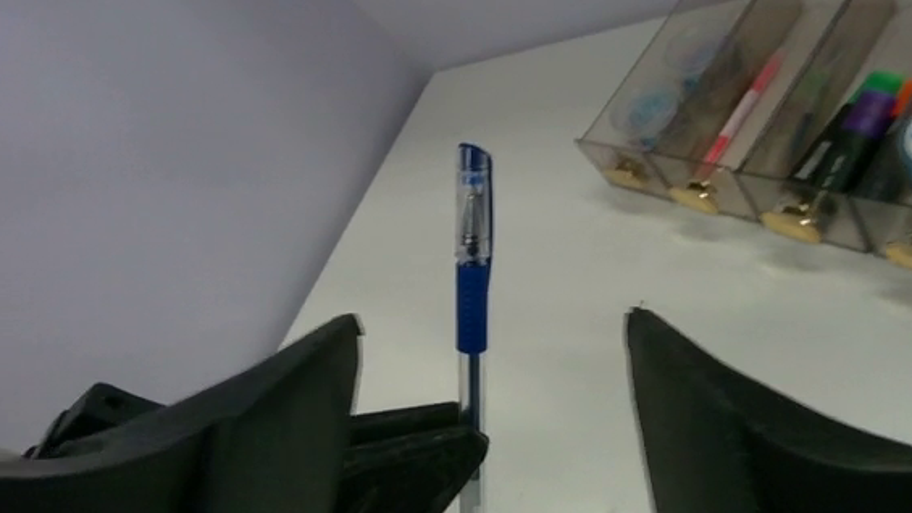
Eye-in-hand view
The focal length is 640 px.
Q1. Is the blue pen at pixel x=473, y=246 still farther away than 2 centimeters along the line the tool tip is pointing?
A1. yes

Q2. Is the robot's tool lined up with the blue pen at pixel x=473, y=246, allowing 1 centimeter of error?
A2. no

